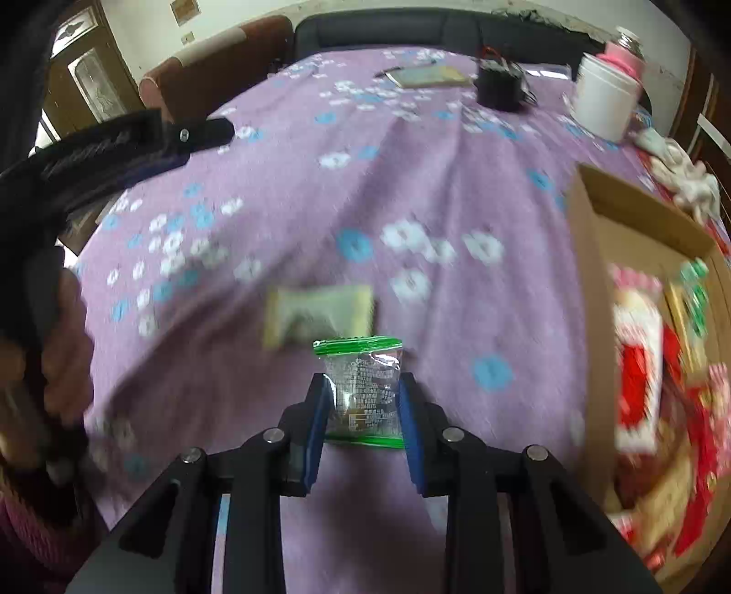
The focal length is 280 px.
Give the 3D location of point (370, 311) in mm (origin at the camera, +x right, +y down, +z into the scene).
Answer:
(4, 2, 145)

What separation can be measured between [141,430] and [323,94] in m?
0.422

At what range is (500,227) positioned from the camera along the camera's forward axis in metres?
0.160

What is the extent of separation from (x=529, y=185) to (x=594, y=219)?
74 mm

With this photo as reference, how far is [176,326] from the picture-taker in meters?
0.158

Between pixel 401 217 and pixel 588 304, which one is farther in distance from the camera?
pixel 401 217

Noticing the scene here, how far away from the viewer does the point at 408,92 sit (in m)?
0.280

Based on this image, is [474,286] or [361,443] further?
[474,286]

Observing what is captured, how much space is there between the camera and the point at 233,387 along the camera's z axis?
0.443ft

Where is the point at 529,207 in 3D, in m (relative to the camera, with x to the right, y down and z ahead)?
(0.118, -0.071, 0.164)

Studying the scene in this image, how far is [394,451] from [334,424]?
3.0 cm

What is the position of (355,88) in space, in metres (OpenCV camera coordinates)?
(-0.011, -0.305, 0.304)

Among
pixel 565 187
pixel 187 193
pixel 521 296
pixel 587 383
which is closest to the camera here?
pixel 587 383

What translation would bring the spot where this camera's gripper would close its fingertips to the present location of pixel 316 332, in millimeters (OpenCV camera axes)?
(-25, -23, 15)

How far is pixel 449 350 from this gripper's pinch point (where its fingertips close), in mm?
44

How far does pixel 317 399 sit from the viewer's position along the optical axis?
95mm

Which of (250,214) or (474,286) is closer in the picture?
(474,286)

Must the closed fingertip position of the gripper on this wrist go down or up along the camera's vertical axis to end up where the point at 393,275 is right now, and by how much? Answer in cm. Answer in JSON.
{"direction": "up", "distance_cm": 5.4}

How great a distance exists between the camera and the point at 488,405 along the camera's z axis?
0.380 feet

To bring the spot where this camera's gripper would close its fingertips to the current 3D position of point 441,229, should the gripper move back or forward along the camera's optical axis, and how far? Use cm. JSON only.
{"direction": "forward", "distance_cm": 3.5}

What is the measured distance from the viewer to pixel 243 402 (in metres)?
0.131

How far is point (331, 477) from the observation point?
11.0cm

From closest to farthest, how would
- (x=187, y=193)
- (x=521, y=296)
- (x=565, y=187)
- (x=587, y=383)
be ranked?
(x=587, y=383) < (x=521, y=296) < (x=565, y=187) < (x=187, y=193)

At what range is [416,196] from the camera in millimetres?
178

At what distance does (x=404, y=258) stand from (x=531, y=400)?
4.08 inches

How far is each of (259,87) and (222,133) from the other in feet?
1.376

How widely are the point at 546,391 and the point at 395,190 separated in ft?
0.515
